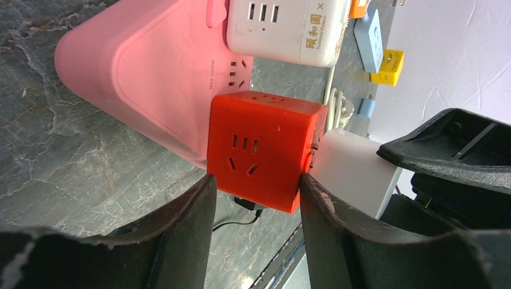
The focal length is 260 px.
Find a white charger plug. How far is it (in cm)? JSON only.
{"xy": [284, 30], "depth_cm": 12.9}
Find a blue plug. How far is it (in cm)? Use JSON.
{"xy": [367, 32], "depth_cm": 42.0}
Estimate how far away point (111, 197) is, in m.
0.158
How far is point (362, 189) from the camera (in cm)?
14.6
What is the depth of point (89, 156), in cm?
14.0
